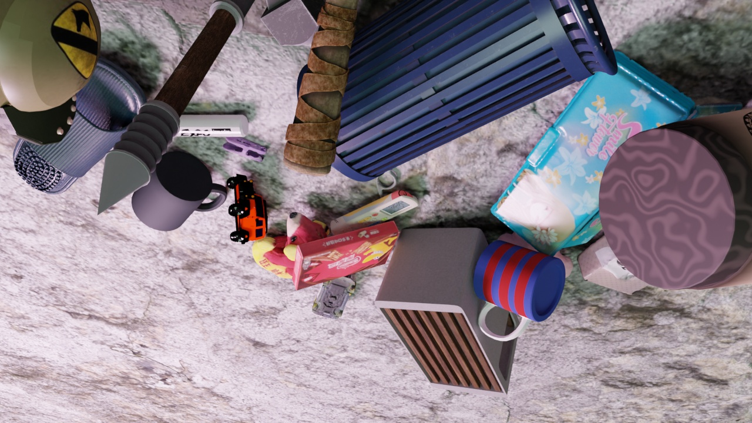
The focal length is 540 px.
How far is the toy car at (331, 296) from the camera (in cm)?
81.9
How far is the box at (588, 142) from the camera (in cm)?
57.2
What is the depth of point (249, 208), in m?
0.667
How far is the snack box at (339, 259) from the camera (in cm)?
70.1
